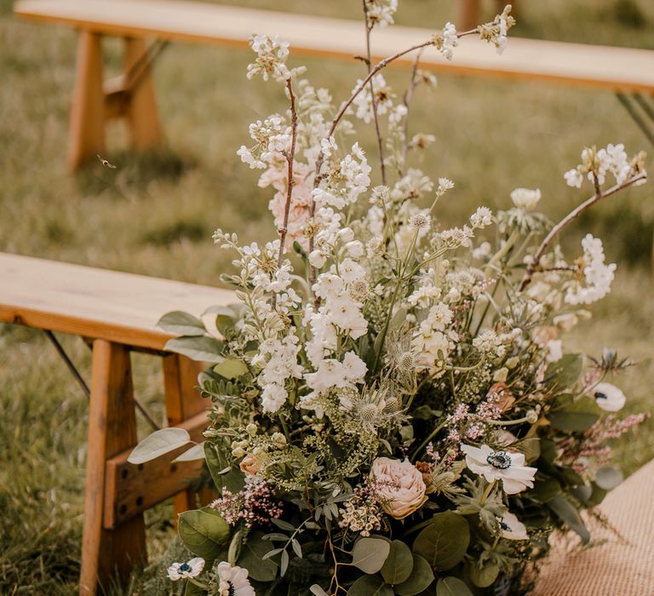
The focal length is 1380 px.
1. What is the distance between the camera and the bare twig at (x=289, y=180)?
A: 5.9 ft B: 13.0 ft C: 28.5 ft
A
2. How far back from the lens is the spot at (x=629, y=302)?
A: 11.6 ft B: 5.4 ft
A
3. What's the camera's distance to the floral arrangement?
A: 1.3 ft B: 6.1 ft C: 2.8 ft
B
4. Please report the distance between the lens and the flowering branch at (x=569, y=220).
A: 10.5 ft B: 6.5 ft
B
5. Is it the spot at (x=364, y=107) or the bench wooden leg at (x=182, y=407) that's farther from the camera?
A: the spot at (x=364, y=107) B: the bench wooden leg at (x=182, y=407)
B
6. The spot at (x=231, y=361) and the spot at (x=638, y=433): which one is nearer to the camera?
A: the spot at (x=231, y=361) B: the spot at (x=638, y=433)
A
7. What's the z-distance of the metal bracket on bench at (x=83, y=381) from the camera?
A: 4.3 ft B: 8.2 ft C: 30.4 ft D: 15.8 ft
B
